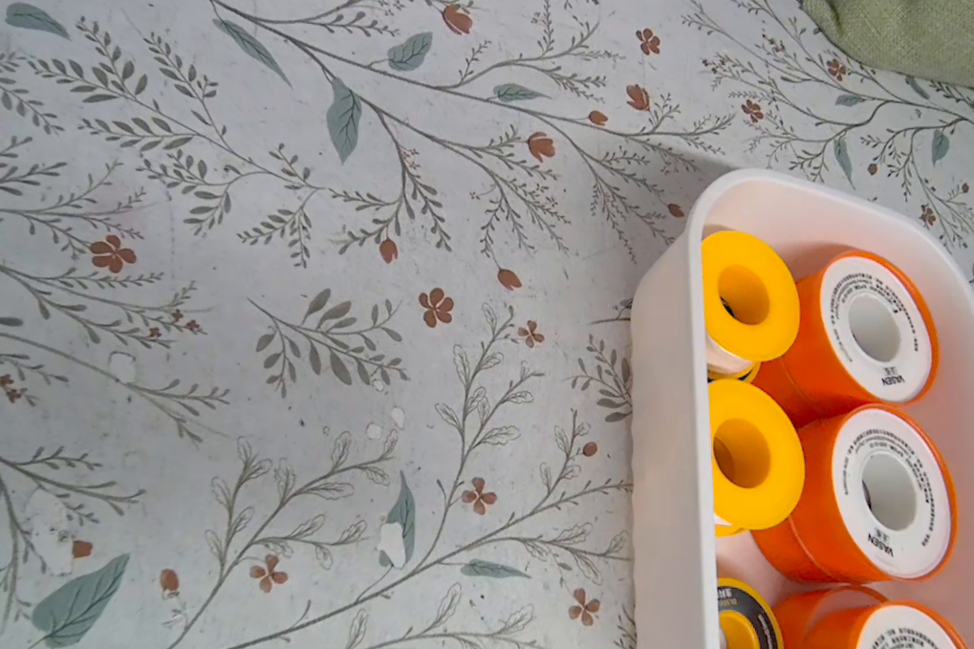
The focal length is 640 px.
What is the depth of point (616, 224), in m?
0.32
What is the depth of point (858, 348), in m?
0.29
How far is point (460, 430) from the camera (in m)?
0.27
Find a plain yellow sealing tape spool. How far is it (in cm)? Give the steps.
Location: (752, 299)
Endpoints: (748, 234), (754, 361)
Apparent span = √((754 − 748)² + (361 − 234)²) = 127 px
Actual span ≈ 5.4 cm
Depth = focal length × actual span ÷ apparent span = 640 × 5.4 ÷ 127 = 27.2 cm
